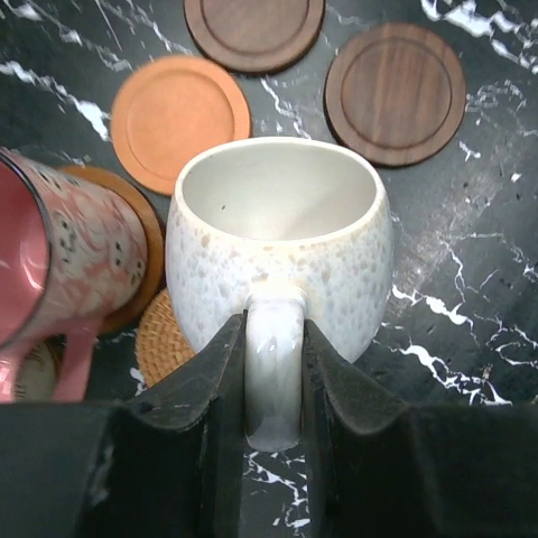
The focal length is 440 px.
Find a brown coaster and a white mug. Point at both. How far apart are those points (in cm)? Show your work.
Brown coaster: at (396, 81), depth ≈ 27.5 cm
White mug: at (279, 226), depth ≈ 21.5 cm
Offset across the image ≈ 12.2 cm
Depth offset = 27.5 - 21.5 = 6.0 cm
Total distance = √(offset across the image² + depth offset²) = √(12.2² + 6.0²) = 13.6 cm
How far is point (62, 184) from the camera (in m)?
0.189
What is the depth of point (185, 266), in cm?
15.4
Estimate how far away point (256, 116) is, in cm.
28.4
